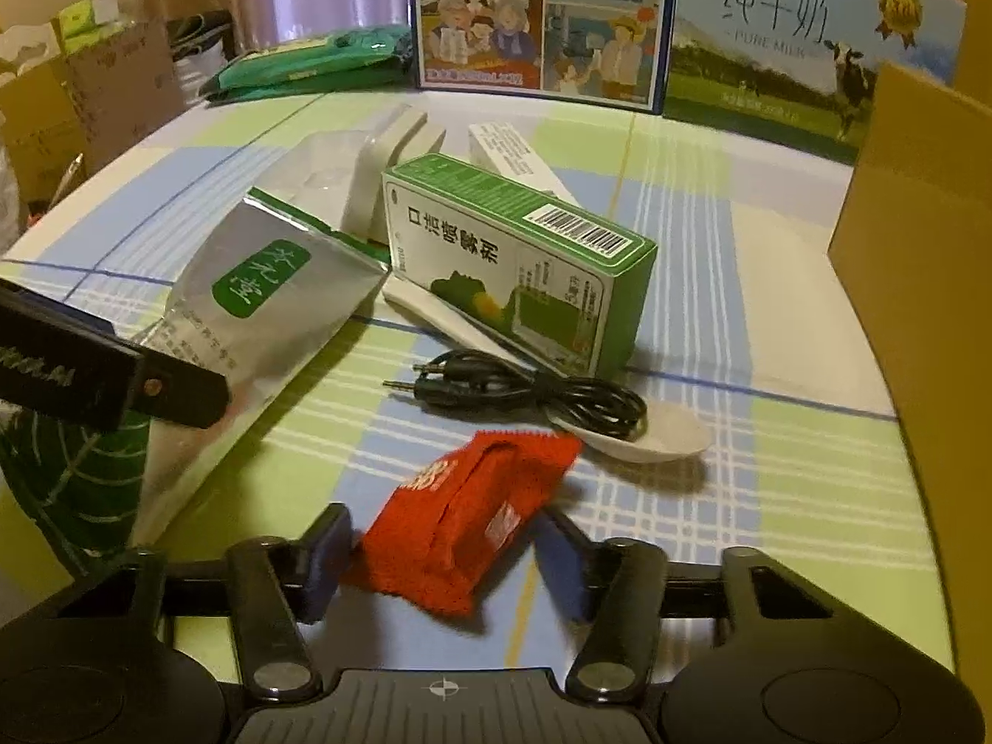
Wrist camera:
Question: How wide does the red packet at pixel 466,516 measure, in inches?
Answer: about 1.3 in

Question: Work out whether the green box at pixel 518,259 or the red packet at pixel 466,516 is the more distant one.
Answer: the green box

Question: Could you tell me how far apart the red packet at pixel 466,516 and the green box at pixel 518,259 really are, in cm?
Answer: about 9.6 cm

